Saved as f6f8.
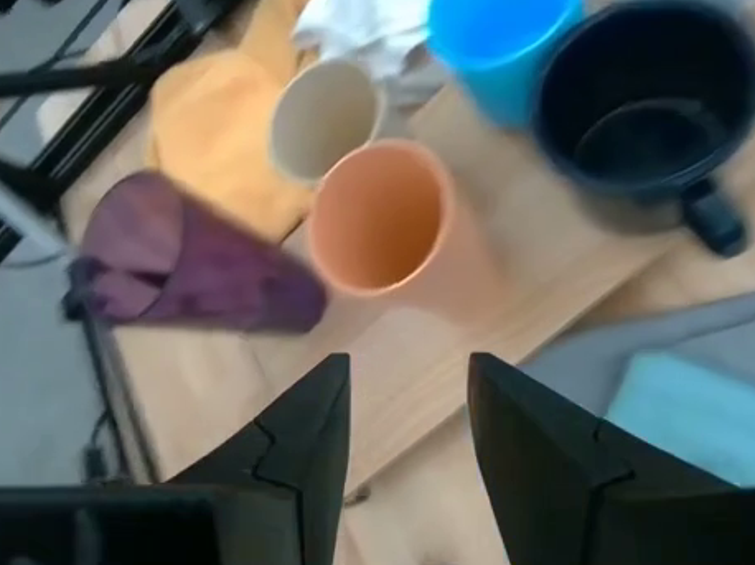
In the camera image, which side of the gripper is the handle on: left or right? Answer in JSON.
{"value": "right"}

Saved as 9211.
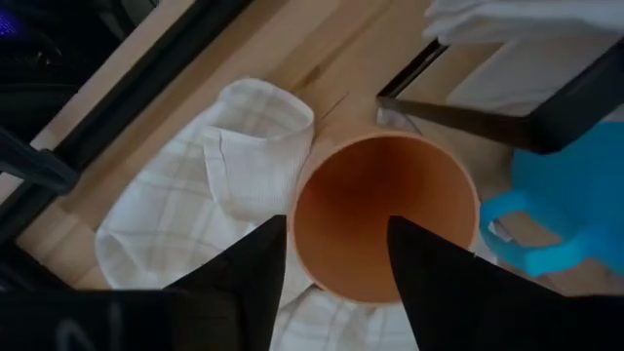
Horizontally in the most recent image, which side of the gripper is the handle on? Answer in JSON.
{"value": "right"}

